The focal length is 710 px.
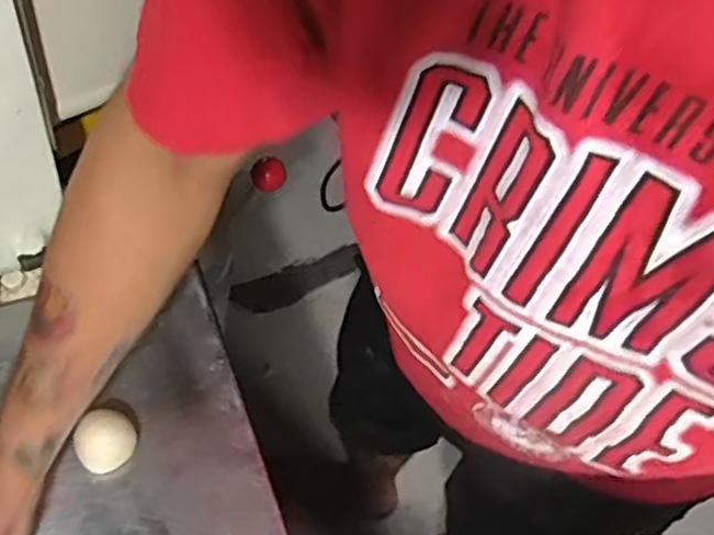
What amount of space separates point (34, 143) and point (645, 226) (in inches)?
15.83

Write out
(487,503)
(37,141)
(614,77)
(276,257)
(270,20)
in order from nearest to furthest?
(614,77) → (270,20) → (37,141) → (487,503) → (276,257)

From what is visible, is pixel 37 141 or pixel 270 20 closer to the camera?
pixel 270 20

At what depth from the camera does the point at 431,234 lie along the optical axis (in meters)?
0.34

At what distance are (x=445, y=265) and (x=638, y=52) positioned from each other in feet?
0.45

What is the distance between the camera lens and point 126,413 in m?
0.52

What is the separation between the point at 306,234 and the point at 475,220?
125.1 centimetres

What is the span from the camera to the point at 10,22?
1.465 feet

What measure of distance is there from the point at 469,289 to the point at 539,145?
0.301 ft

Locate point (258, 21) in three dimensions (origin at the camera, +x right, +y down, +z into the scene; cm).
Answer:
(-4.2, -10.4, 29.3)

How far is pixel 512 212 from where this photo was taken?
0.969 feet

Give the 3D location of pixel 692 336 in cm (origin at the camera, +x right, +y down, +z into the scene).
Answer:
(12.8, 2.6, 30.6)

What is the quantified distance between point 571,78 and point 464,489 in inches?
29.53

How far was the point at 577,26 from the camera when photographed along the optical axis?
23.5cm

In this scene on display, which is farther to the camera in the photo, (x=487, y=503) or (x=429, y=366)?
(x=487, y=503)

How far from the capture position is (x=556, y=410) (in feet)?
1.22

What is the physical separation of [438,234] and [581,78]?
0.11 meters

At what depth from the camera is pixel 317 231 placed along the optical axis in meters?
1.57

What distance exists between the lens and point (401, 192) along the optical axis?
33.7cm

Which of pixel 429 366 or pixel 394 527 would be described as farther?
pixel 394 527

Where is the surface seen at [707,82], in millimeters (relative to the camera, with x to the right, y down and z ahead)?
(104, -57, 233)

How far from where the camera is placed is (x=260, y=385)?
1.39 metres

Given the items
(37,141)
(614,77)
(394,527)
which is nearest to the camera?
(614,77)
